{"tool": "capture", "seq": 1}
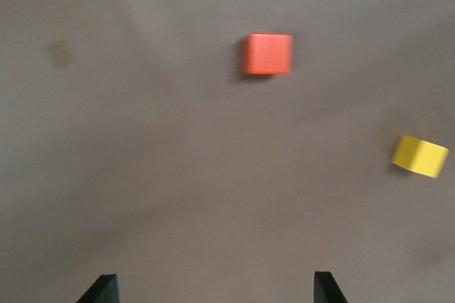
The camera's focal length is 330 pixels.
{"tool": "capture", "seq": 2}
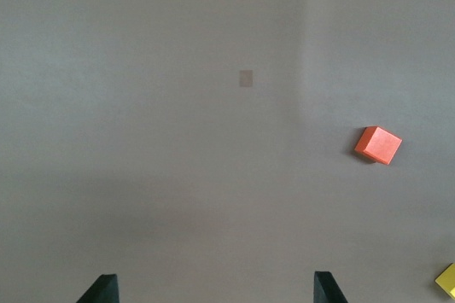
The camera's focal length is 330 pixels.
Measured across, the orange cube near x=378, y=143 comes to six centimetres.
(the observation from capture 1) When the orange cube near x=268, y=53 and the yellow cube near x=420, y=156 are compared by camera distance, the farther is the yellow cube.
